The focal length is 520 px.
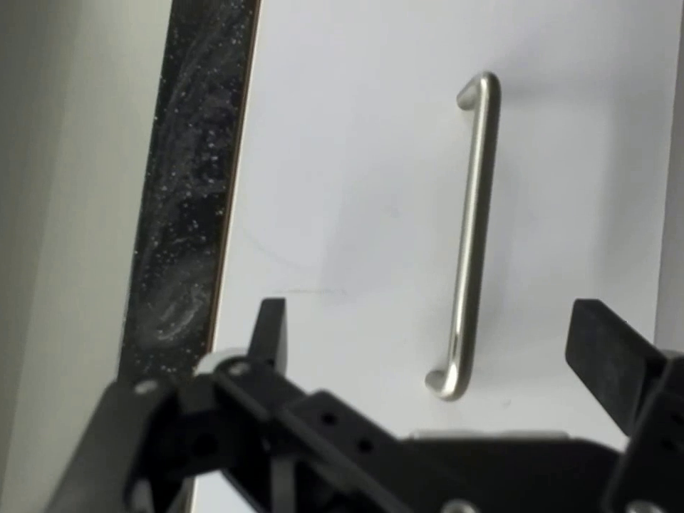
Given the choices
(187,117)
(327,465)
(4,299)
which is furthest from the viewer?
(4,299)

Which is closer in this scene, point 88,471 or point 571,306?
point 88,471

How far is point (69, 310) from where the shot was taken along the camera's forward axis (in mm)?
813

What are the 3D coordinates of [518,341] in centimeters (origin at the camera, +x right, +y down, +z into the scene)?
(6.4, 3.1, 19.3)

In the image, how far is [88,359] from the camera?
81.1 cm

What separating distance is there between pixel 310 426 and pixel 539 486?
3.8cm

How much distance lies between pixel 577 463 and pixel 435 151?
0.418 feet

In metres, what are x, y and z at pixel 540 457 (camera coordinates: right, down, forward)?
(0.034, 0.035, 0.092)

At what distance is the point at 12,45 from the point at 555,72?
918 millimetres

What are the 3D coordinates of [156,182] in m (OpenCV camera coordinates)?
(-0.086, -0.035, 0.241)

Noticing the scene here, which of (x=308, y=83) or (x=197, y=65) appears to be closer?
(x=308, y=83)

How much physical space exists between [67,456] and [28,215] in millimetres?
385

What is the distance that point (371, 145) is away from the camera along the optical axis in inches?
7.58

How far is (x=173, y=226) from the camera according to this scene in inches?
9.44

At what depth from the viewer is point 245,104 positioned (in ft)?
0.627

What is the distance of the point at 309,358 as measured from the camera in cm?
18.8

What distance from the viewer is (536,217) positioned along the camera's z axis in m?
0.196

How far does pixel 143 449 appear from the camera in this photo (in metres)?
0.088

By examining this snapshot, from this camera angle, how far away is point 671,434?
89 mm

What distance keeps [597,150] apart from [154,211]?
18.8 cm

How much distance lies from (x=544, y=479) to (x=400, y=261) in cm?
11.1

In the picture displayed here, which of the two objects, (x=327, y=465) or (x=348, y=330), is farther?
(x=348, y=330)

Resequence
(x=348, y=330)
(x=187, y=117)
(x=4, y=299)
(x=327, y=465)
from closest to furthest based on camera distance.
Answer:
(x=327, y=465), (x=348, y=330), (x=187, y=117), (x=4, y=299)
